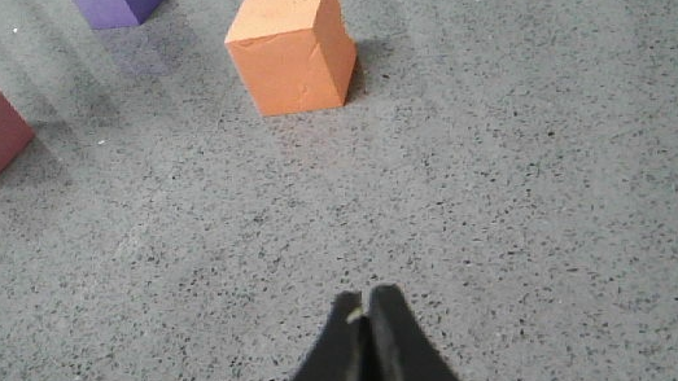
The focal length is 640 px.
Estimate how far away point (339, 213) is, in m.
0.35
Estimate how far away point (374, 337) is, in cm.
9.4
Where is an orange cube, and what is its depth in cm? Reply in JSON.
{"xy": [289, 46], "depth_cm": 38.9}
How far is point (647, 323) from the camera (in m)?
0.26
